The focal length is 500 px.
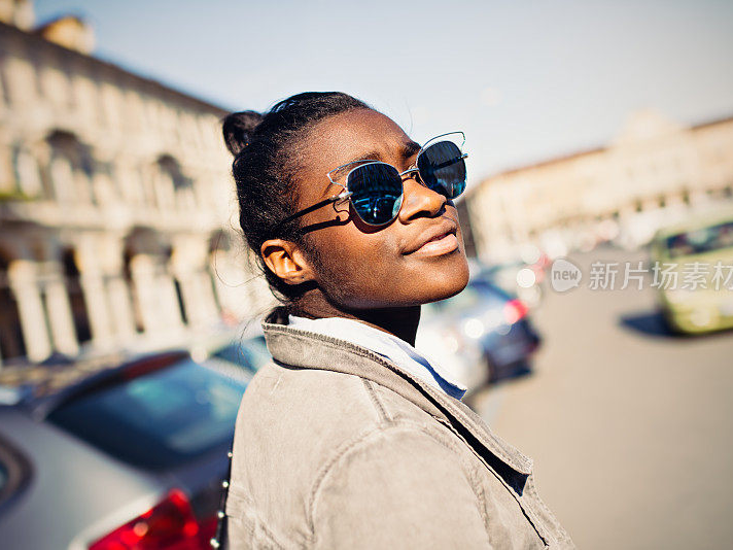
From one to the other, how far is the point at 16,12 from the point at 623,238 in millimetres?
52079

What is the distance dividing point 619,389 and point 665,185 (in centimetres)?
8409

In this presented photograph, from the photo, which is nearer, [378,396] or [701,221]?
[378,396]

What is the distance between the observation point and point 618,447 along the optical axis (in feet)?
14.7

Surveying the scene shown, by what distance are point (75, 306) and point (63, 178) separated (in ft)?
17.2

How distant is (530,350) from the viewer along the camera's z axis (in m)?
7.35

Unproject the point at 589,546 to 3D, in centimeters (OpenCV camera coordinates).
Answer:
(141, 172, 318)

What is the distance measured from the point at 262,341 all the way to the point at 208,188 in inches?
1018

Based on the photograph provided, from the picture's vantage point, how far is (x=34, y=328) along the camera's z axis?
18415mm

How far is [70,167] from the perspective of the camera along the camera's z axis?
2091 cm

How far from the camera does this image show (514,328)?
7.22 meters

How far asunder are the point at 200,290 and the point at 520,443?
24.9 meters

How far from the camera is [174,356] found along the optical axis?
3.30m

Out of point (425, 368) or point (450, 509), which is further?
point (425, 368)

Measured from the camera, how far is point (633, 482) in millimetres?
3816

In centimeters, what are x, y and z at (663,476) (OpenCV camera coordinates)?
(226, 153, 381)

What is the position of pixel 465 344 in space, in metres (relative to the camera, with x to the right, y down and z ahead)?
(1.20, 0.84, 6.06)

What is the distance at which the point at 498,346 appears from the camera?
23.4 ft

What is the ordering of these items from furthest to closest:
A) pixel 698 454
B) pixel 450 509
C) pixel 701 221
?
pixel 701 221 → pixel 698 454 → pixel 450 509

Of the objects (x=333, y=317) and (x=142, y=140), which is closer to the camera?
(x=333, y=317)

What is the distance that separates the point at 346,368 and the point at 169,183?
2806cm

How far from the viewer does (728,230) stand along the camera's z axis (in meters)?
7.15

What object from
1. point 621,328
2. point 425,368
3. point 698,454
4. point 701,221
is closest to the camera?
point 425,368
